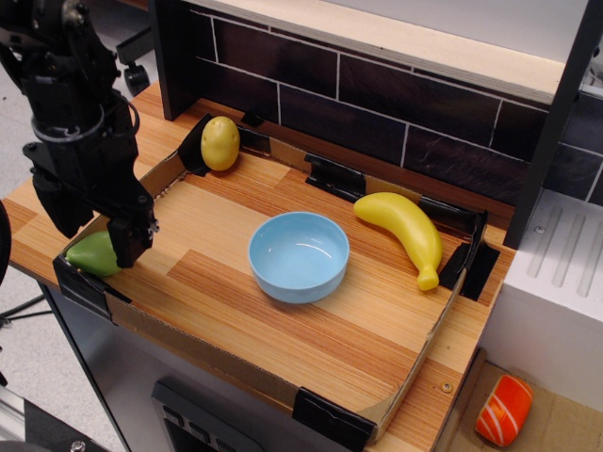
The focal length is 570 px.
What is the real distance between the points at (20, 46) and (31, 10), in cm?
1.8
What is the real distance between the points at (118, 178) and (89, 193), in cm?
2.0
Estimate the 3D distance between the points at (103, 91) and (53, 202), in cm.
10.7
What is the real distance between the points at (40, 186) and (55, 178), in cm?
1.1
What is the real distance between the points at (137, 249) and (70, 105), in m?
0.122
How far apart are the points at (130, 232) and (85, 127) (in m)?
0.075
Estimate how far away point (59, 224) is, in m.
0.405
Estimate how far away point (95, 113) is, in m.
0.329
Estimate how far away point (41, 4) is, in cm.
25.1
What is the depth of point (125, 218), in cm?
36.1
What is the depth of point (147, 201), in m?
0.353
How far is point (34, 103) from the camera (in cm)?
30.8
